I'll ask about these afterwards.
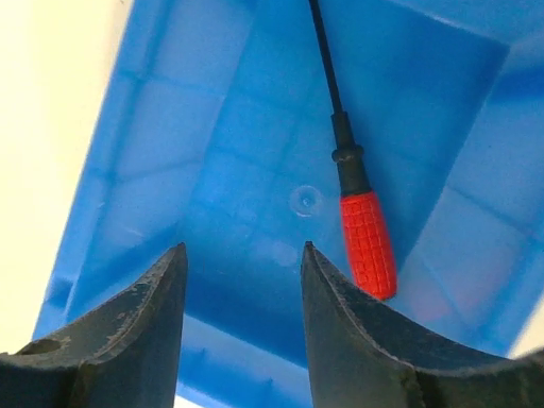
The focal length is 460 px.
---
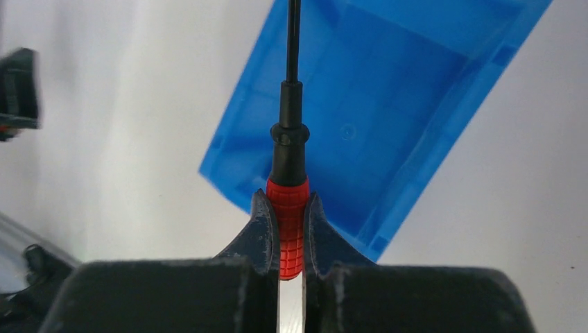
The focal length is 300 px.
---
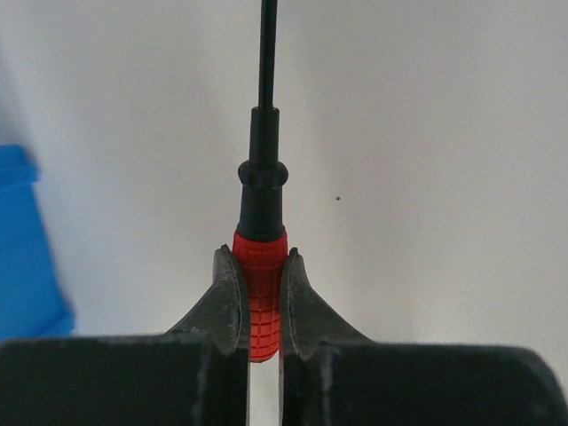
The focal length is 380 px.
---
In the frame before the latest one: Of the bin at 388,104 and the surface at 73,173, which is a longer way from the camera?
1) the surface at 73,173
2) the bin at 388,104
1
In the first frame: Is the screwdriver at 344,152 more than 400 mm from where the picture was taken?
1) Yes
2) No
2
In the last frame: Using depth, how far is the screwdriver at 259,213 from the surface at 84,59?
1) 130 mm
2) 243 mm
2
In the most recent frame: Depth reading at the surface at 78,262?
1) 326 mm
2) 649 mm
1
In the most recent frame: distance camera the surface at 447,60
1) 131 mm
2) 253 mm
2
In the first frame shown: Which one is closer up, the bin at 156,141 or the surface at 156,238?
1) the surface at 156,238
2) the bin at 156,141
2
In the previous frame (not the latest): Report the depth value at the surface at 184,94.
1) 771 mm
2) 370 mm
2
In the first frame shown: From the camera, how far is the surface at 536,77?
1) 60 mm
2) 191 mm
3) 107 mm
2
